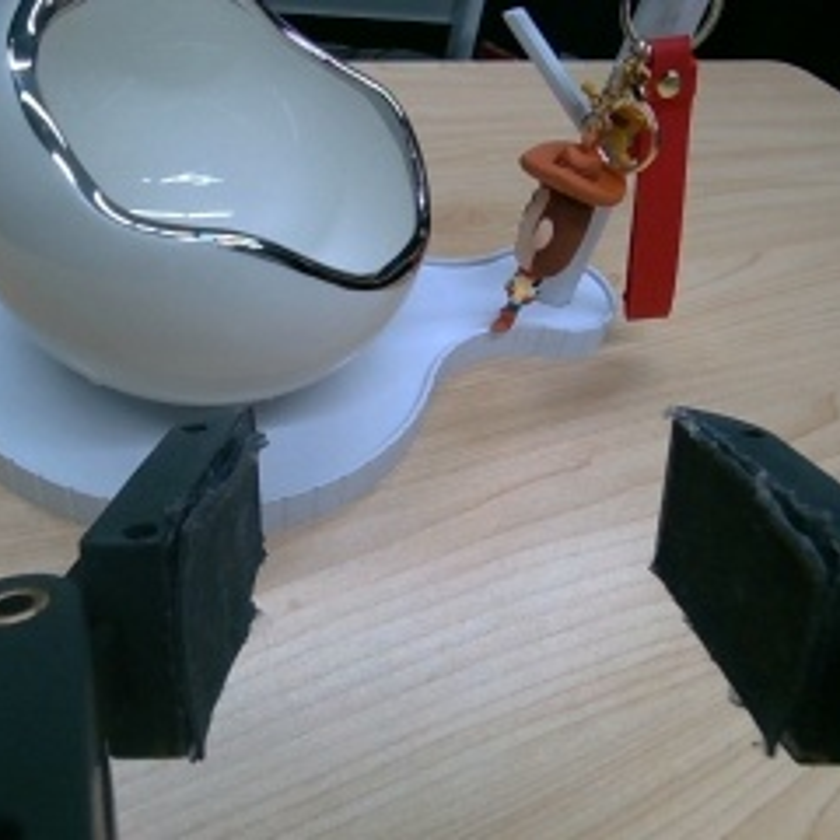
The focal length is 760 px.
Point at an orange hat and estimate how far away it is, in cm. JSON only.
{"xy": [565, 166], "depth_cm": 25.0}
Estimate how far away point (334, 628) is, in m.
0.213
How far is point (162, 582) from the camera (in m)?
0.069
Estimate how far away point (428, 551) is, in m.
0.236
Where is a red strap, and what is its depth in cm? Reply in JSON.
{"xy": [652, 253], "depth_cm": 28.6}
